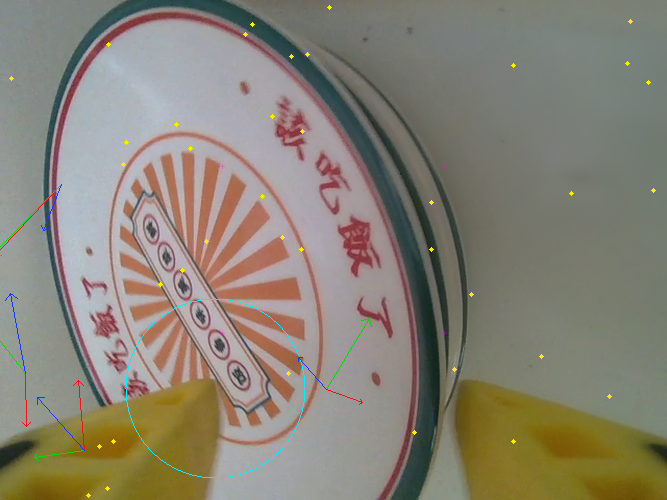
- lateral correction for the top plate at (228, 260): Left
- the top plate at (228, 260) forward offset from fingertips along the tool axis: 4.7 centimeters
